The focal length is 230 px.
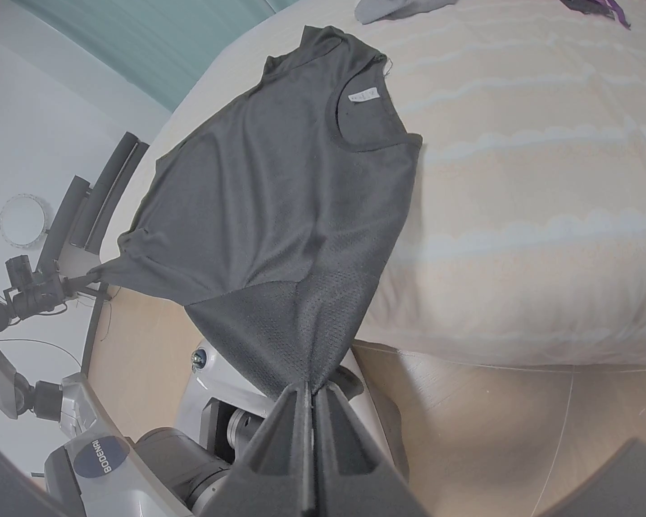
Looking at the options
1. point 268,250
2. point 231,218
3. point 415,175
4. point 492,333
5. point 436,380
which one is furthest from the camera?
point 436,380

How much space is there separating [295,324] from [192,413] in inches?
20.50

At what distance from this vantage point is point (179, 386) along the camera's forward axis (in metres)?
0.905

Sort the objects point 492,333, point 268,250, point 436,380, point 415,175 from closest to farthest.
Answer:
point 492,333, point 415,175, point 268,250, point 436,380

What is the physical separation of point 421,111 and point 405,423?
1.845ft

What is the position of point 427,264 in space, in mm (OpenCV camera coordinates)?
(68, 4, 147)

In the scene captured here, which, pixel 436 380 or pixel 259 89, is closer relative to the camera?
pixel 259 89

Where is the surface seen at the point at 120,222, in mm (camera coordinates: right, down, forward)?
(-669, -123, 608)

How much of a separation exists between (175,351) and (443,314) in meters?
1.258

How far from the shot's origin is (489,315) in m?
0.127

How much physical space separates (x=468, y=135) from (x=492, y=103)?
47 millimetres

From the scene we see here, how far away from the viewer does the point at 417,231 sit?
0.154 meters

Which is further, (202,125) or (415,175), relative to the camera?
(202,125)

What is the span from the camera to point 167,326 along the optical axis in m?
1.098

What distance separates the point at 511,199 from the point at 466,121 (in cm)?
8.3

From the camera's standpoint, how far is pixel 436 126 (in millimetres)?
175

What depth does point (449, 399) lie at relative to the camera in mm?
418

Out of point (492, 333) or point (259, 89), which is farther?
point (259, 89)

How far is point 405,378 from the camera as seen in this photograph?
478mm

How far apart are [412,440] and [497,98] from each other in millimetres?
595

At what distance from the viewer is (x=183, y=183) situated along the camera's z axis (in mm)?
383

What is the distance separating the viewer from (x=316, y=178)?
0.206 metres

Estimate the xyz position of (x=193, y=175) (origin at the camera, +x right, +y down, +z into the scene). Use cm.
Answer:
(-23.1, -15.1, 37.0)
